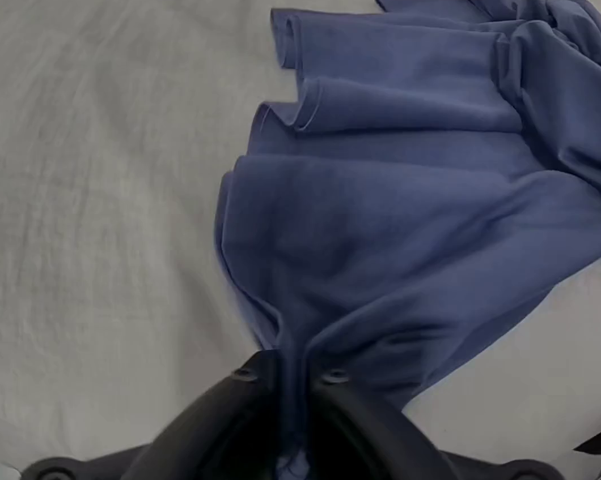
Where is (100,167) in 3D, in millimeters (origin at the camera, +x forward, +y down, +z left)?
(150, -38, 110)

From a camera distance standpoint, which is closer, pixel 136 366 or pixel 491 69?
pixel 136 366

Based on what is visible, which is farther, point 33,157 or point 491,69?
point 491,69

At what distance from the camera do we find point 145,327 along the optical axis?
12.4 centimetres

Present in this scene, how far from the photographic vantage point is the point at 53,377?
0.362ft

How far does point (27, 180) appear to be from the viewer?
145 millimetres

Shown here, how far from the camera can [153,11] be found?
211 mm

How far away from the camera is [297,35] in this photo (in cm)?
18.2

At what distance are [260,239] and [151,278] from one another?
5.2 cm

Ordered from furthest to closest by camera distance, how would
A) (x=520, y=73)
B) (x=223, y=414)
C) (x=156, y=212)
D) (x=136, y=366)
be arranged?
(x=520, y=73)
(x=156, y=212)
(x=136, y=366)
(x=223, y=414)

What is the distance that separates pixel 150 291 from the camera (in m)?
0.130

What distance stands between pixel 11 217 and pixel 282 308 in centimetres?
16.6

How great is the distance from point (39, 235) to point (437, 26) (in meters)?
0.305

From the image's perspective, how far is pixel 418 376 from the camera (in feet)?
0.384

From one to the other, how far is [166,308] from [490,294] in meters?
0.139

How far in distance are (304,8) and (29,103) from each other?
0.230 m

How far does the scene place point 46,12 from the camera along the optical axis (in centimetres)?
23.0

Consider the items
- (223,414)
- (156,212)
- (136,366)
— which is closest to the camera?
(223,414)

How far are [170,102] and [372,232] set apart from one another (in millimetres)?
137

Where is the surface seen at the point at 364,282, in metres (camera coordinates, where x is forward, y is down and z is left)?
(0.127, 0.017, -0.026)

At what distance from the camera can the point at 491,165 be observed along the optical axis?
0.161m

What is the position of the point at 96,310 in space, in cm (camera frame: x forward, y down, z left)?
(12.4, 3.3, 9.1)

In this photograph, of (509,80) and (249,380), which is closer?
(249,380)
